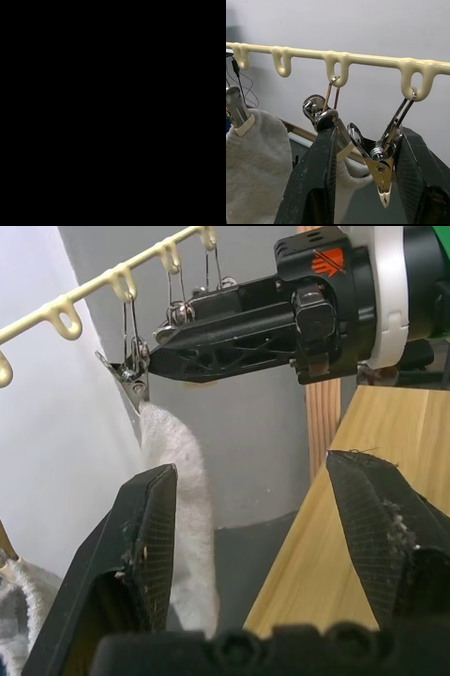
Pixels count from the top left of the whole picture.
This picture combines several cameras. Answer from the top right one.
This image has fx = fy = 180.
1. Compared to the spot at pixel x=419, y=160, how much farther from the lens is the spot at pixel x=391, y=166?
24 millimeters
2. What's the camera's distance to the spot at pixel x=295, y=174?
66 millimeters
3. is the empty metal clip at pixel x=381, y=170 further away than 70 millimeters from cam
Yes
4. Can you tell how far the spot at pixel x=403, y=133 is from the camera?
82 millimeters
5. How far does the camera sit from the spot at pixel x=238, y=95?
153 millimeters
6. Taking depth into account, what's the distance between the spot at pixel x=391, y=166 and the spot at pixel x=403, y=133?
19 millimeters
